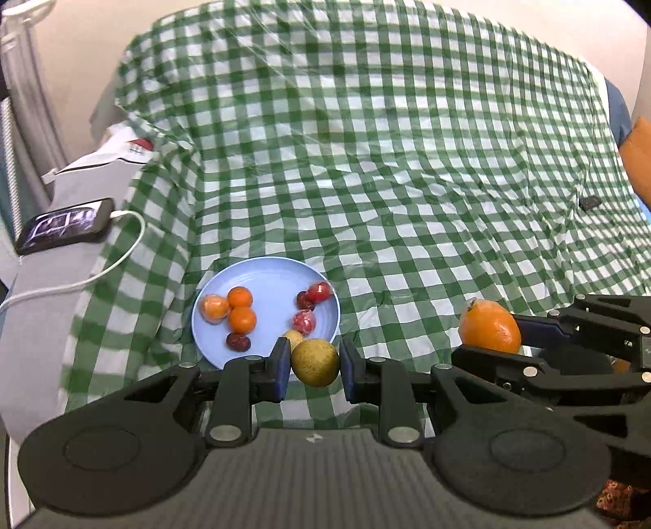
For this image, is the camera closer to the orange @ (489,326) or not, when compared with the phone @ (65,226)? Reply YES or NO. YES
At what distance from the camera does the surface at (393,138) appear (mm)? 689
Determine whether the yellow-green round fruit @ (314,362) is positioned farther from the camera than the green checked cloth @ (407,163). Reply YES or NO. NO
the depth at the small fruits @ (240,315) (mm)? 384
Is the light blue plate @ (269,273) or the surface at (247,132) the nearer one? light blue plate @ (269,273)
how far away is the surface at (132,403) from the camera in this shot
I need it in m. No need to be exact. 0.06
